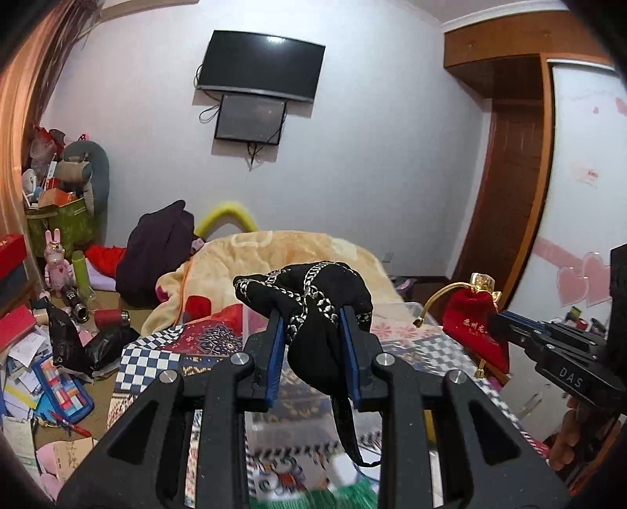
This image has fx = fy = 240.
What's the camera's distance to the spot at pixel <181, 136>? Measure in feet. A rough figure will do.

The camera is 4 feet from the spot at pixel <181, 136>.

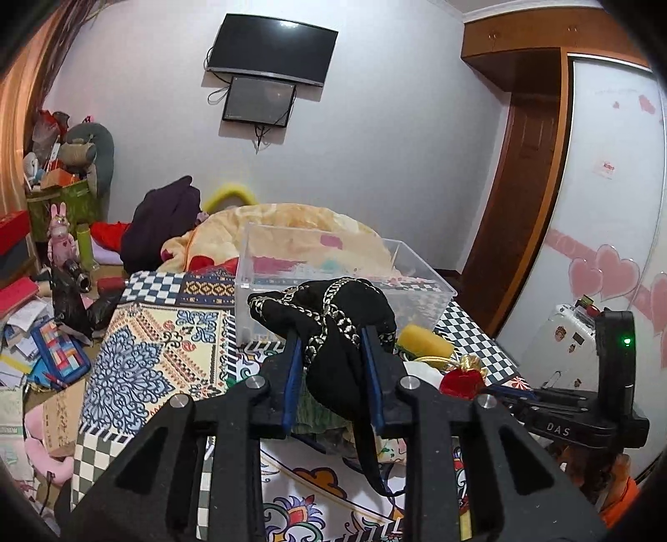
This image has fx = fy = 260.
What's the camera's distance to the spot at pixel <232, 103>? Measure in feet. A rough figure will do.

The camera is 4 feet from the spot at pixel <232, 103>.

